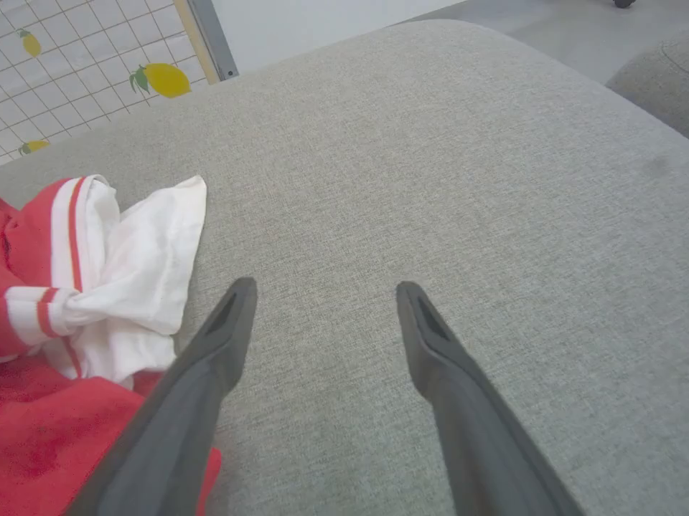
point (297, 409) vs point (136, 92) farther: point (136, 92)
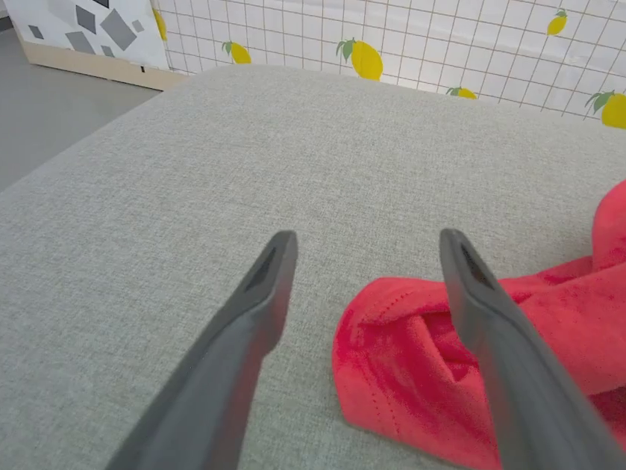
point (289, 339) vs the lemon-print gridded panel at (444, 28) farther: the lemon-print gridded panel at (444, 28)
